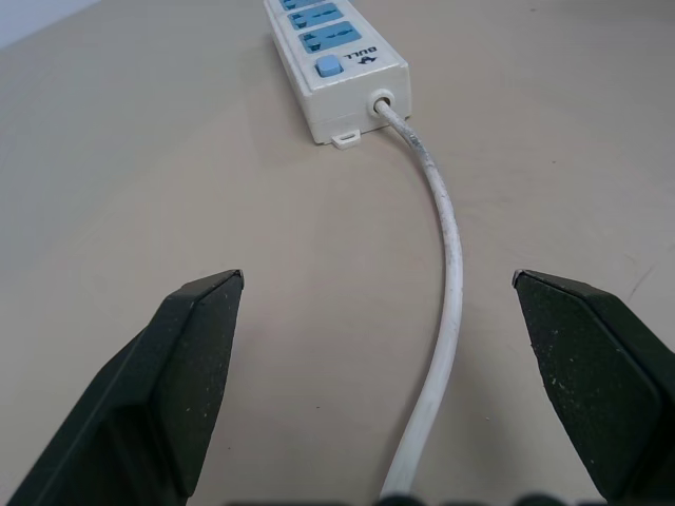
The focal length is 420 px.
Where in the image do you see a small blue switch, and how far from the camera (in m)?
[328,70], 0.211 m

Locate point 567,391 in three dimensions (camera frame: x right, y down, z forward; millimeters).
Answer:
(45, 27, 81)

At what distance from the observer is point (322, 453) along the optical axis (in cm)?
12.8

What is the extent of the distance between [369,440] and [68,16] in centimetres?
62.6

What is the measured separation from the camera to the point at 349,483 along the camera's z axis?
122 mm

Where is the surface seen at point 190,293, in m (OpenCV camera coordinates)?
(-0.028, 0.007, 0.078)

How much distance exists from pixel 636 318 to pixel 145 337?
0.267 feet

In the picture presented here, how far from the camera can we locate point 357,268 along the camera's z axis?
0.175 metres

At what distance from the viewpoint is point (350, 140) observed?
229 mm

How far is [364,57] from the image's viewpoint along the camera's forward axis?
0.219m

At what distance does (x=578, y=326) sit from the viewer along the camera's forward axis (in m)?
0.076

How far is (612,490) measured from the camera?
0.068 meters

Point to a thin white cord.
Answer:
(454, 274)

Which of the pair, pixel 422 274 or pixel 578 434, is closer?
pixel 578 434

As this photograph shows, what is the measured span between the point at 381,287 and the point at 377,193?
0.057 m

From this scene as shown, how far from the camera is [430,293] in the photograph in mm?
160

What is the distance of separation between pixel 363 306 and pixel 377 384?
0.107 ft

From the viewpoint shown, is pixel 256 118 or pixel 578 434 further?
pixel 256 118

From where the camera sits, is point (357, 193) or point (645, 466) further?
point (357, 193)
